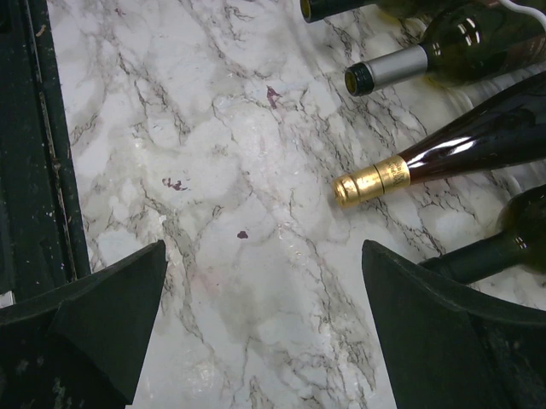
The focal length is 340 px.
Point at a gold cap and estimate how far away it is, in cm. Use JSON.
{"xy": [374, 181], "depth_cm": 28.5}
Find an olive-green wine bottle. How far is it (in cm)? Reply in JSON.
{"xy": [520, 242], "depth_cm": 25.1}
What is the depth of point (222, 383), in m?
0.276
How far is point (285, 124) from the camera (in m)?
0.338
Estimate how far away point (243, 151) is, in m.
0.330
